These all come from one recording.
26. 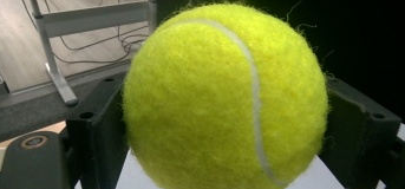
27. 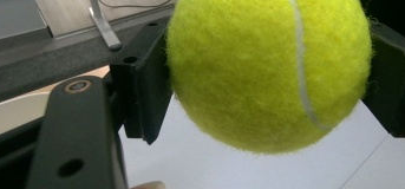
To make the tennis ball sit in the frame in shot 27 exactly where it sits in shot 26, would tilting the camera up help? Yes
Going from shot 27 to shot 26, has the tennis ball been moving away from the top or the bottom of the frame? The top
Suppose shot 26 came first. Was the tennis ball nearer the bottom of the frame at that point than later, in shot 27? Yes
